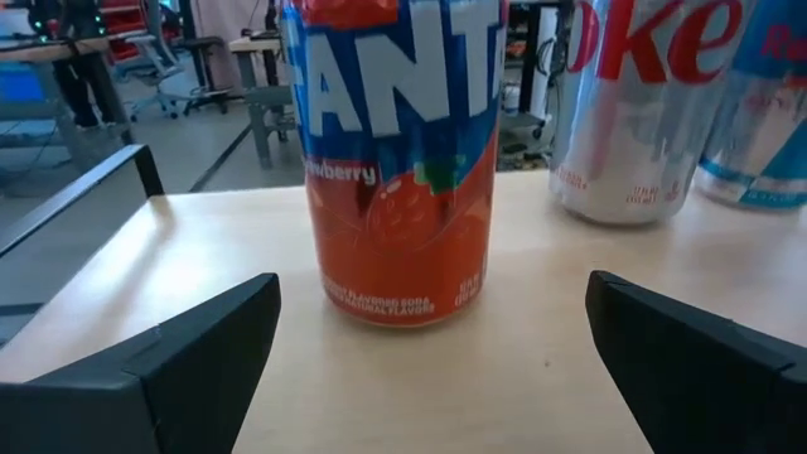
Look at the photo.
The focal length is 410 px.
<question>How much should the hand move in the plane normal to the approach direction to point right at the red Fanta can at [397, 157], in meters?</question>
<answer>Shift 0.011 m left and 0.034 m up.</answer>
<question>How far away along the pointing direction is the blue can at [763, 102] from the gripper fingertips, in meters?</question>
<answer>Still 0.103 m.</answer>
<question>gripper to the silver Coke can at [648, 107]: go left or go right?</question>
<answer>The silver Coke can at [648, 107]? right.</answer>
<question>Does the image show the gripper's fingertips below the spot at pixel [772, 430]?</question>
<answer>No.</answer>
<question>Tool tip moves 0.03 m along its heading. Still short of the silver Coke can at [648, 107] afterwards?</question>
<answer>Yes</answer>
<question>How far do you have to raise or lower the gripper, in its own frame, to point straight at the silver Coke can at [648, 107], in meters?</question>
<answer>It's 0.043 m up in the gripper's frame.</answer>
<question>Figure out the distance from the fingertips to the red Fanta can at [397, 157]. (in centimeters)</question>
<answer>roughly 3.9 cm</answer>
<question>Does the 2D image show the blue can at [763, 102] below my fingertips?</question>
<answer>No.</answer>
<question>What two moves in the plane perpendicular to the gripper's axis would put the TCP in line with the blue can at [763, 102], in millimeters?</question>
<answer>It's 159 mm right and 43 mm up in the gripper's frame.</answer>
